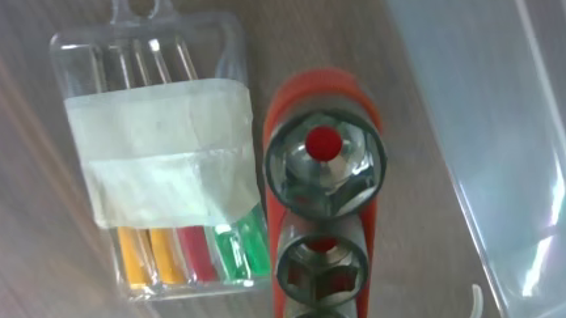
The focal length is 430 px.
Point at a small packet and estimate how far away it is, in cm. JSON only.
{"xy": [150, 71], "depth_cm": 18.4}
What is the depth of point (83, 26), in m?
0.18
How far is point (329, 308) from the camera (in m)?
0.07
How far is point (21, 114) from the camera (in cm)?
18.3
